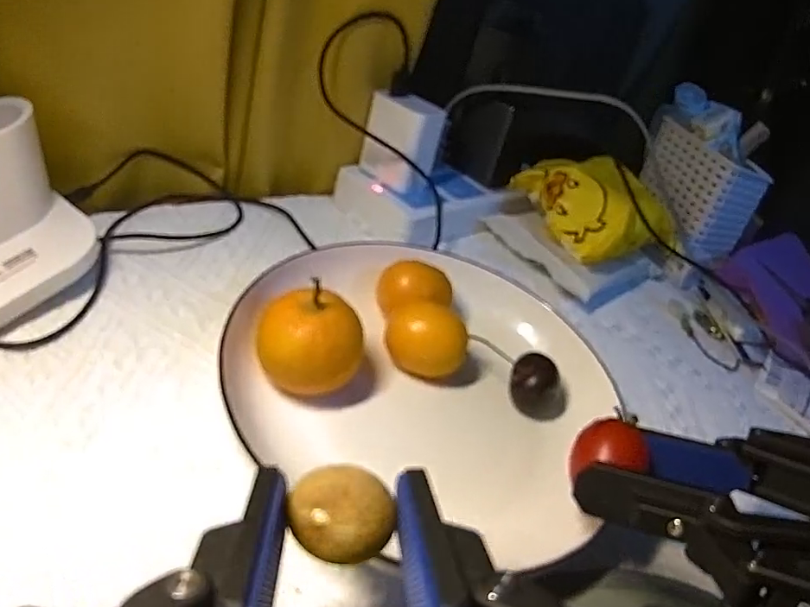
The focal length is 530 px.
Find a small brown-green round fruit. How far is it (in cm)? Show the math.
Location: (342, 516)
Edges: (341, 464), (341, 565)
Span in pixels = 565 − 464 = 101 px
Actual span ≈ 2.2 cm
Distance from the camera = focal length × actual span ÷ span in pixels = 530 × 2.2 ÷ 101 = 11.5 cm
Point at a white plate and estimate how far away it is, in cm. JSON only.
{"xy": [429, 437], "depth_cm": 21.4}
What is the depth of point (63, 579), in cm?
14.3
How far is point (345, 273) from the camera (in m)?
0.26
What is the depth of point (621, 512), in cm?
14.4
